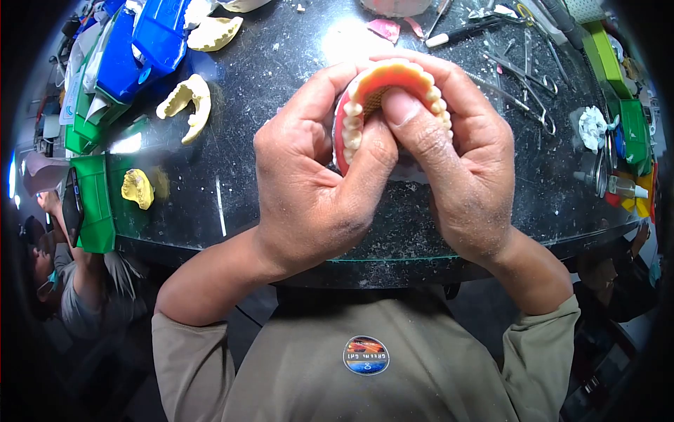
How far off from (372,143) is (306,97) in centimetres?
3.7

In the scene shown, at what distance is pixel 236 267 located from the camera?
132 mm

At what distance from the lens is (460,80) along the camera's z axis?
0.082 metres

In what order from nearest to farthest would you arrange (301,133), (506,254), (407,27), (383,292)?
(301,133) < (506,254) < (407,27) < (383,292)

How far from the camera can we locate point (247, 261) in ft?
0.423

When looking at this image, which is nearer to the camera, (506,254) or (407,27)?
(506,254)

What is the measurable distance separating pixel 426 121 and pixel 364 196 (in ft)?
0.142

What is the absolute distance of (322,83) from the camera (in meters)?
0.089

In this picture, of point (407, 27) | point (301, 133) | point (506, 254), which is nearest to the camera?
point (301, 133)

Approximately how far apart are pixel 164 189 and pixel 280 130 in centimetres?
21.3

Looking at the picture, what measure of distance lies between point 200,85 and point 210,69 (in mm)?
29

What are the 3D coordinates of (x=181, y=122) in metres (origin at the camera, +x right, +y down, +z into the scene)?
(-0.174, -0.090, 0.172)

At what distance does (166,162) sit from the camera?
183 millimetres

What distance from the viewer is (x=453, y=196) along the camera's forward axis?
0.089 m

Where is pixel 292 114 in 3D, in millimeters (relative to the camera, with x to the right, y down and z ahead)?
(-22, -40, 86)

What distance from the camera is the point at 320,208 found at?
0.327 feet

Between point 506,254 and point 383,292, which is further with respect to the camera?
point 383,292

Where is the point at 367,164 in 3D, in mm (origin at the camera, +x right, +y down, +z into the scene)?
(11, -18, 92)

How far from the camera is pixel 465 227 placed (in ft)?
0.311

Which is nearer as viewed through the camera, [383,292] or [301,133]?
[301,133]

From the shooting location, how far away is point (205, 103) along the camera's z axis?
0.513 ft

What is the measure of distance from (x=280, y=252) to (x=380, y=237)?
0.104 meters

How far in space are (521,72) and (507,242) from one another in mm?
189
